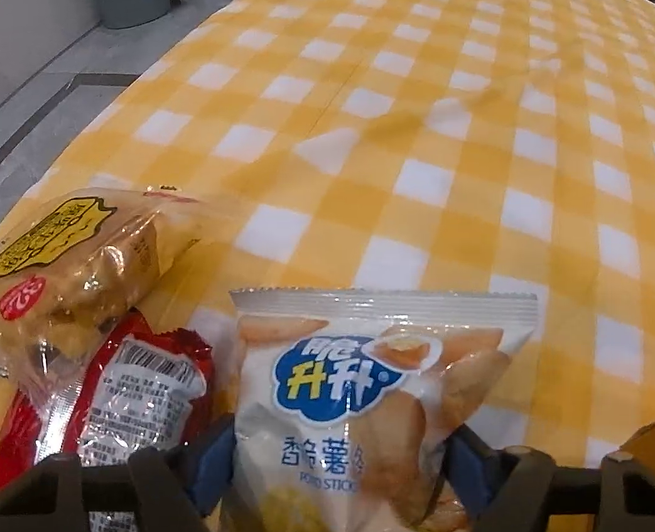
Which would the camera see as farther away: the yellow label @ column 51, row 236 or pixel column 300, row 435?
The yellow label @ column 51, row 236

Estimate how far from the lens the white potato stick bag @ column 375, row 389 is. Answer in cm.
10.3 cm

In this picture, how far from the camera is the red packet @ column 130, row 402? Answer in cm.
13.5 cm

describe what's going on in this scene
a gripper with dark fingers is positioned around a snack bag on a table covered with a checkered cloth. a couple of other packaged items sit off to the left, and a grey floor shows past the table's edge.

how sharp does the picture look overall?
a bit soft and grainy

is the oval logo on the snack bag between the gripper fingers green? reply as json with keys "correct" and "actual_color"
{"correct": false, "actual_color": "blue"}

